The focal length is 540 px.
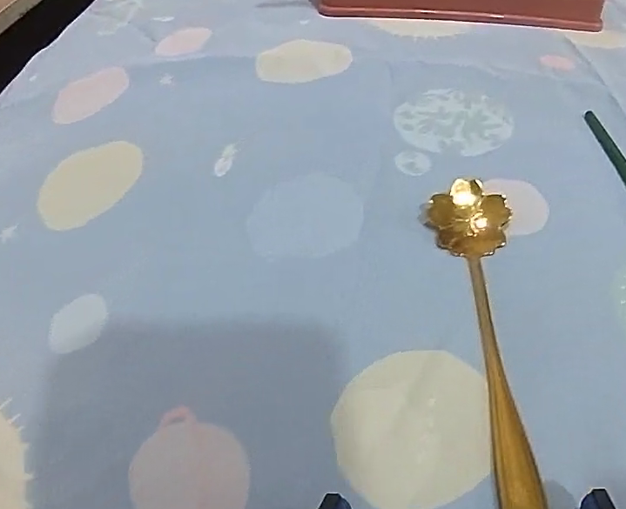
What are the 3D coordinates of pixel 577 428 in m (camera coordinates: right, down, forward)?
(0.069, 0.045, 0.122)

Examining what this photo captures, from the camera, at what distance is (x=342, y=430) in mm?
133

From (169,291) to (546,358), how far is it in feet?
0.394

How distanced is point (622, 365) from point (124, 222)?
0.597 ft

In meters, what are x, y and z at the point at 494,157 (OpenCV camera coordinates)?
(0.069, -0.040, 0.200)

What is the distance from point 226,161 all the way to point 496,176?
106 millimetres

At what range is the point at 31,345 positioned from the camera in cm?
16.8

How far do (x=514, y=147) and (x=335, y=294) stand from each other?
10.0cm

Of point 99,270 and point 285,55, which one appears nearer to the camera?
point 99,270

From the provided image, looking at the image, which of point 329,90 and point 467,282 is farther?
point 329,90

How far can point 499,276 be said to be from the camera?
16.0 cm

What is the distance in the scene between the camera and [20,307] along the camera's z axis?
181 mm

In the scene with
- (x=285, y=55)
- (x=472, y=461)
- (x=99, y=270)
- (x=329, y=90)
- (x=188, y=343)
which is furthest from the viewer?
(x=285, y=55)

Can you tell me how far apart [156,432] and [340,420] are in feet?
0.173

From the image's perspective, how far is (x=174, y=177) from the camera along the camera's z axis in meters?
0.215

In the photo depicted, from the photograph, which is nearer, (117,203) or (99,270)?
(99,270)

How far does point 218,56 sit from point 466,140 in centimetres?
15.3

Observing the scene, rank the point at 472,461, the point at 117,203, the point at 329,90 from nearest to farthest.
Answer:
the point at 472,461 → the point at 117,203 → the point at 329,90

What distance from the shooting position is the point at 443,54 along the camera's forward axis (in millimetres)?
263

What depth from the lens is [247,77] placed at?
0.263 metres

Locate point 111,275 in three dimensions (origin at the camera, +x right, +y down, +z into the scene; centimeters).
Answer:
(-7.3, 0.4, 18.3)

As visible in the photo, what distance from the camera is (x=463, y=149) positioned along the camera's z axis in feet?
0.672

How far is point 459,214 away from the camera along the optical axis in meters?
0.167
